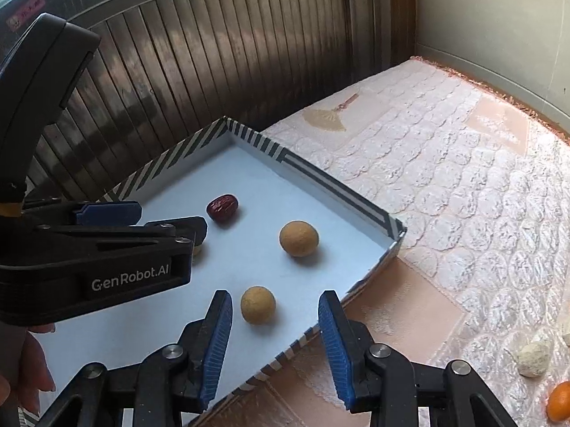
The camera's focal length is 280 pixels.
[request] Teleop here, how wide is the round tan longan near [296, 237] so I can set the jaws, in inches? Round it.
[reply] 1 inch
[request] What's the z-distance of the red date near [224, 205] from the camera, in inches? Round it.
[reply] 9 inches
[request] depth from camera for the round tan longan near [296, 237]
Report lengths in inches. Round it.
[reply] 8 inches
